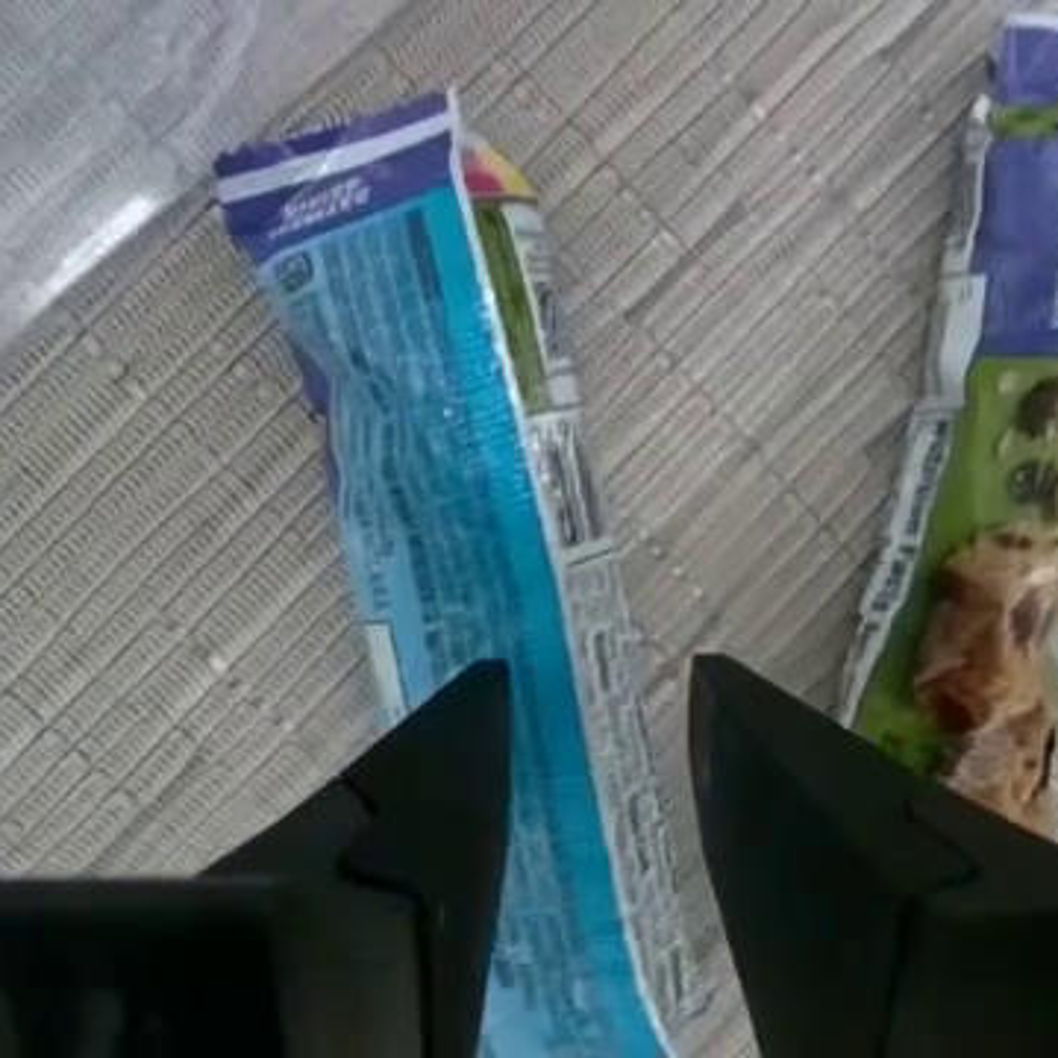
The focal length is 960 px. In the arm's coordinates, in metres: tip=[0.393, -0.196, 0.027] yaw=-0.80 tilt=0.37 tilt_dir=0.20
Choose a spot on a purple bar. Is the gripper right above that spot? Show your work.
Purple bar: at (1033, 442)
Spot straight below the gripper: (591, 692)
Offset right in the image: about 0.063 m
Offset up in the image: about 0.031 m
Image right, in the arm's axes = (cos(yaw), sin(yaw)) = (cos(-0.80), sin(-0.80)) = (0.697, -0.717)
Image up, in the arm's axes = (-sin(yaw), cos(yaw)) = (0.717, 0.697)
Move = offset right * image right + offset up * image up = 0.063 * (0.697, -0.717) + 0.031 * (0.717, 0.697) = (0.066, -0.024) m
New position = tip + move = (0.393, -0.196) + (0.066, -0.024) = (0.459, -0.220) m
Distance to move = sqrt(0.066^2 + (-0.024)^2) = 0.070 m
Lined up (within 0.02 m)? 0.070 >= 0.02, so no
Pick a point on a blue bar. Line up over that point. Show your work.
Blue bar: at (454, 504)
Spot straight below the gripper: (591, 692)
Offset right in the image: about -0.017 m
Offset up in the image: about 0.023 m
Image right, in the arm's axes = (cos(yaw), sin(yaw)) = (cos(-0.80), sin(-0.80)) = (0.697, -0.717)
Image up, in the arm's axes = (-sin(yaw), cos(yaw)) = (0.717, 0.697)
Move = offset right * image right + offset up * image up = -0.017 * (0.697, -0.717) + 0.023 * (0.717, 0.697) = (0.005, 0.028) m
New position = tip + move = (0.393, -0.196) + (0.005, 0.028) = (0.398, -0.168) m
Distance to move = sqrt(0.005^2 + 0.028^2) = 0.028 m
Lined up to begin with (within 0.02 m)? 0.028 >= 0.02, so no
